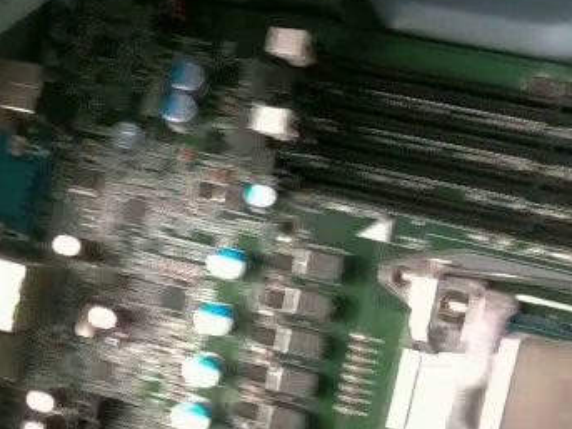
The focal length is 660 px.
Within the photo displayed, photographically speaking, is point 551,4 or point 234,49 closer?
point 551,4

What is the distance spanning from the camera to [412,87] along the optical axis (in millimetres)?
178

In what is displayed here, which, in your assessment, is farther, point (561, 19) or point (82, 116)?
point (82, 116)

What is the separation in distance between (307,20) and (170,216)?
64 millimetres

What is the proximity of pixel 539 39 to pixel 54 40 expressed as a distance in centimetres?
12.9

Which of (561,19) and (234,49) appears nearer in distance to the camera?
(561,19)

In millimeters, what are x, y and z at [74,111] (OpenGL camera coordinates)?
(-60, 29, -185)

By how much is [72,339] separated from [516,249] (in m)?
0.120

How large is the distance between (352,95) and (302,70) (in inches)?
0.65

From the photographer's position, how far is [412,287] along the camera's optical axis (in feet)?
0.563

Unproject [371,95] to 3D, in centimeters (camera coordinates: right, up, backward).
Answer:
(2.2, 3.1, -17.8)

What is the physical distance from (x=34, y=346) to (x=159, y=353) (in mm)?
36

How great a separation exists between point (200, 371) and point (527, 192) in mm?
95

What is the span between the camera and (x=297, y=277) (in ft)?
0.569

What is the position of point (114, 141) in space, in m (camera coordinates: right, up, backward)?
(-0.048, 0.020, -0.184)

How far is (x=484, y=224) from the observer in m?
0.173

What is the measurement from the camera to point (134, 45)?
18.6 cm

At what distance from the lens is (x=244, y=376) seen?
17.4cm

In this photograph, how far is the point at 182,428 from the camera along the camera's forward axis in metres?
0.166

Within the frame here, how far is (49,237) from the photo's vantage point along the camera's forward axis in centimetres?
18.1

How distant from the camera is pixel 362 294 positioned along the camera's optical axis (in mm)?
174
